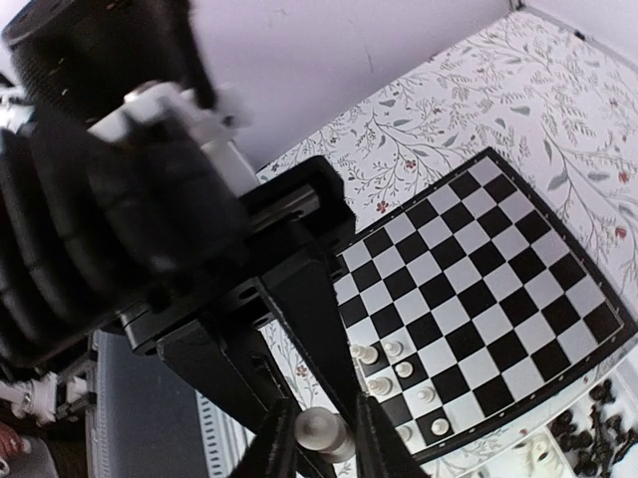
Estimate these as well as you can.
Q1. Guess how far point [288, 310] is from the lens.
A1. The distance from the camera to point [288, 310] is 0.099 metres.

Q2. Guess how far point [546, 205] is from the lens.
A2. The distance from the camera to point [546, 205] is 0.314 metres.

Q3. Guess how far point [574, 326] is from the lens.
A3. The distance from the camera to point [574, 326] is 0.250 metres.

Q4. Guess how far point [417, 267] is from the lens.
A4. The distance from the camera to point [417, 267] is 0.369 metres.

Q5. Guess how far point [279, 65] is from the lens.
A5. The distance from the camera to point [279, 65] is 0.551 metres.

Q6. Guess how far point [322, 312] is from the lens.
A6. The distance from the camera to point [322, 312] is 0.100 metres.

